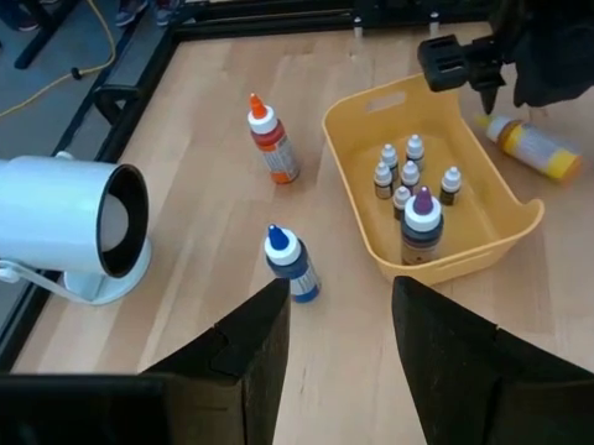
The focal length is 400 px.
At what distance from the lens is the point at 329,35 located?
610mm

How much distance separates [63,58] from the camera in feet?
8.255

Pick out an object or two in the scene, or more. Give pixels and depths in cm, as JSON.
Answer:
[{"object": "blue bottle", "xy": [290, 262], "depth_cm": 32.5}, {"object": "white cylinder", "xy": [34, 228], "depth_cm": 33.4}, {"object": "orange bottle", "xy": [272, 140], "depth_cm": 41.8}]

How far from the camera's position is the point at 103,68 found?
7.675ft

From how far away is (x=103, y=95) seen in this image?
602 millimetres

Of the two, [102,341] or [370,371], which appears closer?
[370,371]

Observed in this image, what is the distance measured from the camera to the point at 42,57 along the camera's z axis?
257.4cm

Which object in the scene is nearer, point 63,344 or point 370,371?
point 370,371

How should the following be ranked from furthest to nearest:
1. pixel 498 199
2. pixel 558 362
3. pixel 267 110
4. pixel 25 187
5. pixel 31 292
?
pixel 31 292 > pixel 267 110 > pixel 498 199 > pixel 25 187 > pixel 558 362

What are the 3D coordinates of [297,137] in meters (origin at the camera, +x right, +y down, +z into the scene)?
(0.001, -0.108, 0.512)

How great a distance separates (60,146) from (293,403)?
2.141 meters

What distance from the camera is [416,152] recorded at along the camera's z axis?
0.403m

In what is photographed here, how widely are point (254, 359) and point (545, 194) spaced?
42.4 cm

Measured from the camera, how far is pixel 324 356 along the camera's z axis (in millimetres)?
362

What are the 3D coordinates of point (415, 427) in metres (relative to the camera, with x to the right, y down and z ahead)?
(0.095, 0.165, 0.317)

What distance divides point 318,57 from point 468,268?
0.391 meters

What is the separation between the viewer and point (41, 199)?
334 mm

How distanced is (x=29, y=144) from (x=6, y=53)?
1050 mm
